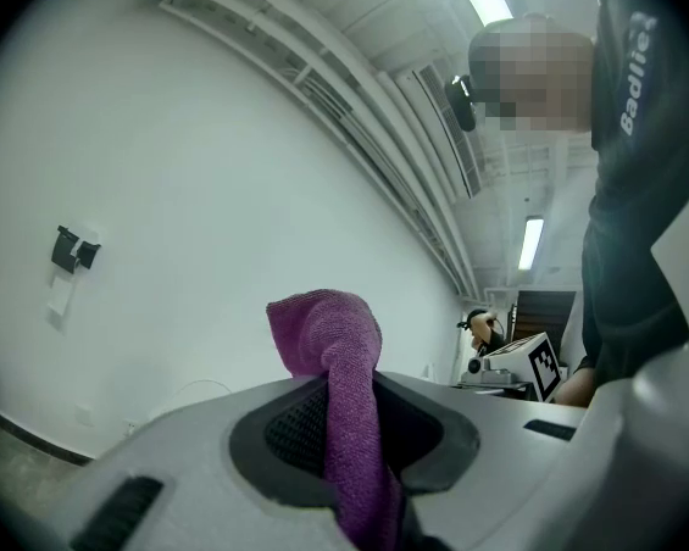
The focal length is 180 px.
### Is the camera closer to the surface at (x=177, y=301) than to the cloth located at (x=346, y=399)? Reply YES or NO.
NO

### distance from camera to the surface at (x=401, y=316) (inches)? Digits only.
75.2

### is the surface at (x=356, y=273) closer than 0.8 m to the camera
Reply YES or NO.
NO

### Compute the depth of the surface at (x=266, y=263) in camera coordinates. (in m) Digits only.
0.945

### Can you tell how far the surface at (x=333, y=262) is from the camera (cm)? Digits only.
127.1

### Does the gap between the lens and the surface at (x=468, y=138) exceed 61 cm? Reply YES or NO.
YES

